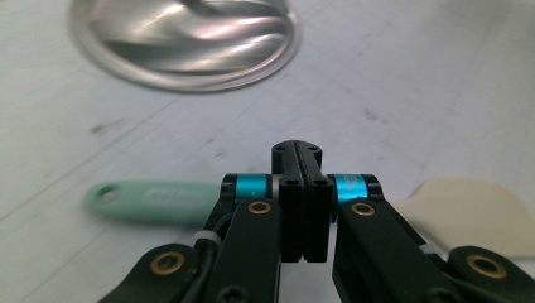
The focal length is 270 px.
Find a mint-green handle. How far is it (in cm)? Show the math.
Position in the image: (152, 198)
Endpoints: (149, 222), (153, 181)
Span in pixels = sqrt((153 - 149)^2 + (222 - 181)^2) = 41 px
True span ≈ 1.7 cm
Distance = focal length * true span / span in pixels = 270 * 1.7 / 41 = 11.2 cm
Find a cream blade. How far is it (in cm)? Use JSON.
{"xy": [467, 213], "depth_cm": 14.0}
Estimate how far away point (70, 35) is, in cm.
15.8
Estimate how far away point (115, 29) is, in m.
0.159
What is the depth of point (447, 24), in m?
0.244
